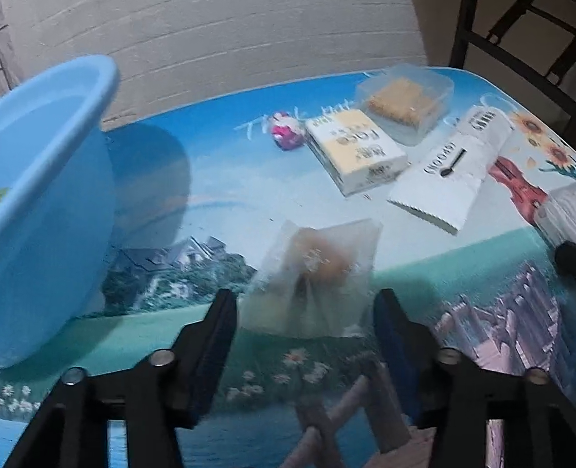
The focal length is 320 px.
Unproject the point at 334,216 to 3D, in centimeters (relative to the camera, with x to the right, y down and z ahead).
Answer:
(2.7, -1.0, 18.5)

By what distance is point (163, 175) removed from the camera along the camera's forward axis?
0.738ft

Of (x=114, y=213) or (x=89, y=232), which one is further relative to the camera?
(x=114, y=213)

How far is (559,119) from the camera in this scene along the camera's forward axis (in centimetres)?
101.5

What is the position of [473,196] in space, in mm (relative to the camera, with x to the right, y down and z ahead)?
(110, -21, 164)

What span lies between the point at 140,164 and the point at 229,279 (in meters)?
0.14

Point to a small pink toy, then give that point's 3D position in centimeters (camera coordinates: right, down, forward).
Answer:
(286, 131), at (-0.2, -7.3, 21.7)

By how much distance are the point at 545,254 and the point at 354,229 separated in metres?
0.13

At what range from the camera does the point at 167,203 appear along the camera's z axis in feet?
0.67

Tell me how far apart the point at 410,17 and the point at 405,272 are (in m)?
0.78

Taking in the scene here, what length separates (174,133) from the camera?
0.26m

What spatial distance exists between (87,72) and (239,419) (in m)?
0.23

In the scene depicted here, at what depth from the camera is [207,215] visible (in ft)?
0.64

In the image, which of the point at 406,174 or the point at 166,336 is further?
the point at 406,174

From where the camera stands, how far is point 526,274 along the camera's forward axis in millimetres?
145

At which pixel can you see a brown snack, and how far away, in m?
(316,272), 0.162 m

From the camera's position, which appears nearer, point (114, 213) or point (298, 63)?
point (114, 213)

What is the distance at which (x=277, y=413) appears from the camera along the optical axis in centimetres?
11.9

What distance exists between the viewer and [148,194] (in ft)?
0.70
